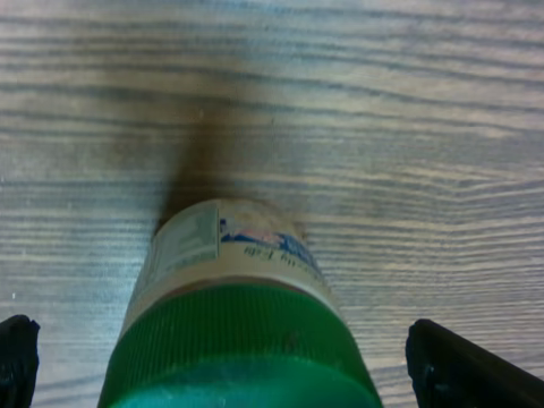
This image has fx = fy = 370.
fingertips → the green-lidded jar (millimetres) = 25
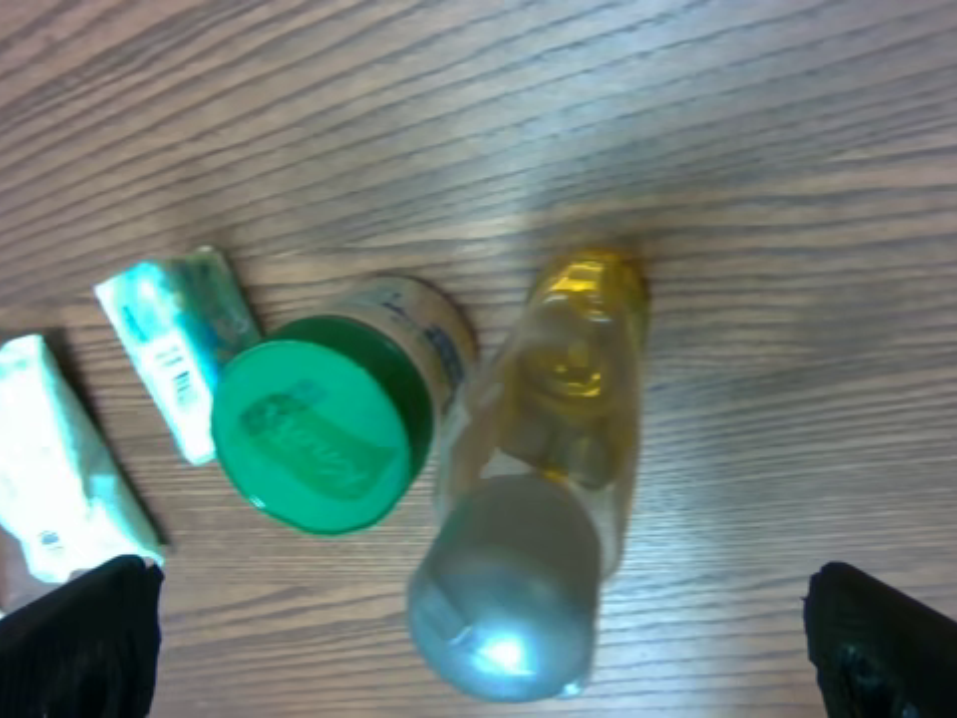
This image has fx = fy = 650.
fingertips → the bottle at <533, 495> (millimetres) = 20
